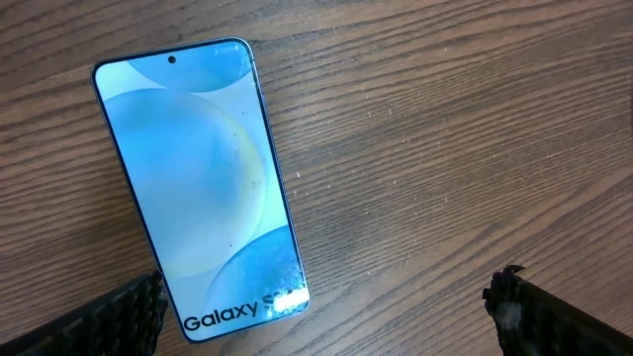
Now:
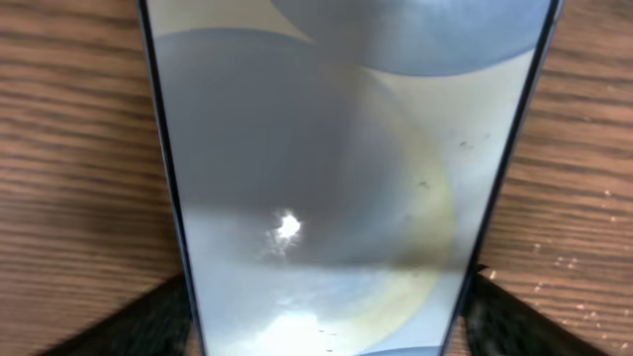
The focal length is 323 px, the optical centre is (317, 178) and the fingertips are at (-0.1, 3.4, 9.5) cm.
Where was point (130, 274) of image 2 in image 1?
[120, 262]
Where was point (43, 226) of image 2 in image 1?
[64, 252]
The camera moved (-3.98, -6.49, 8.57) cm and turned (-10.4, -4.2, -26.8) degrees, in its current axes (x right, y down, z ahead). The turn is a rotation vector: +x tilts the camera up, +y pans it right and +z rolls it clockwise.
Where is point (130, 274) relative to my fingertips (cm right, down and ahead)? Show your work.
Match in image 1: (120, 262)
Lens distortion: small
Corrected for the turn = (120, 262) rotated by (10.4, 4.2, 26.8) degrees = (149, 114)
Shift in y = 114 - 274 = -160 px
Pixels from centre = 114 - 178 = -64 px
Depth = (focal length * move down - pixels from centre * move ahead) / shift = (323 * (-6.49) - (-64) * 8.57) / (-160) = (-2096.27 - (-548.48)) / (-160) = -1547.79 / (-160) = 9.7 cm
Right of the camera = (x - centre x) * depth / focal length = (130 - 317) * 9.7 / 323 = -5.6 cm
Down from the camera = (y - centre y) * depth / focal length = (274 - 178) * 9.7 / 323 = 2.9 cm
Offset = (right, down, depth) - fingertips = (-5.6, 2.9, 9.7) - (-0.1, 3.4, 9.5) = (-5.5, -0.5, 0.2) cm
Between the fingers? no
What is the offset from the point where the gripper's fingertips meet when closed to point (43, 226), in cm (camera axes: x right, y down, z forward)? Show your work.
Match in image 1: (64, 252)
Lens distortion: small
Corrected for the turn = (64, 252) rotated by (10.4, 4.2, 26.8) degrees = (105, 82)
Shift in y = 82 - 226 = -144 px
Pixels from centre = 82 - 178 = -96 px
Depth = (focal length * move down - pixels from centre * move ahead) / shift = (323 * (-6.49) - (-96) * 8.57) / (-144) = (-2096.27 - (-822.72)) / (-144) = -1273.55 / (-144) = 8.8 cm
Right of the camera: about -7.6 cm
Down from the camera: about 1.4 cm
Offset = (right, down, depth) - fingertips = (-7.6, 1.4, 8.8) - (-0.1, 3.4, 9.5) = (-7.5, -2.0, -0.7) cm
Between the fingers? no
